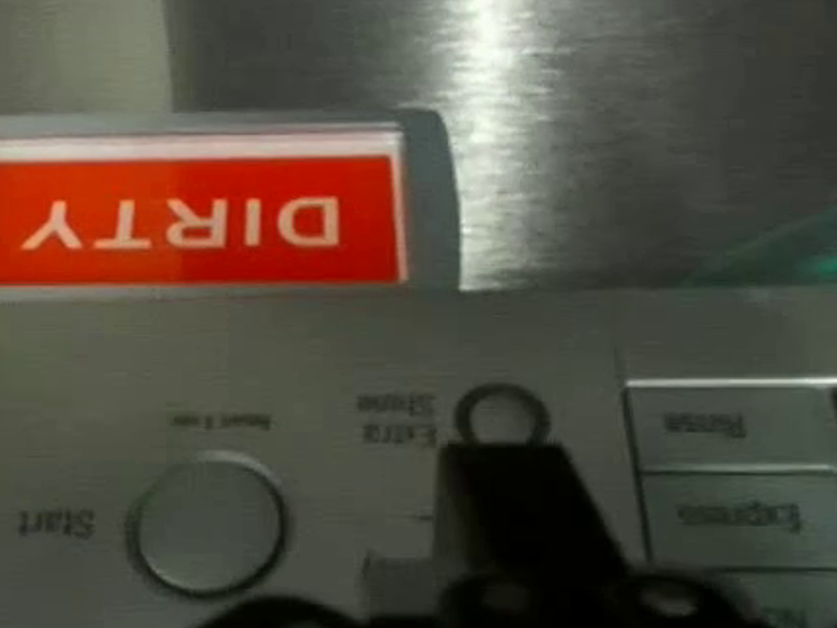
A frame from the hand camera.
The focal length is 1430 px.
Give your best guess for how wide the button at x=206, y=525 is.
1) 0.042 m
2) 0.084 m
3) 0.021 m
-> 3
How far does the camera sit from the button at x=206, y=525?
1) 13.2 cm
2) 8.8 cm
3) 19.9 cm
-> 3
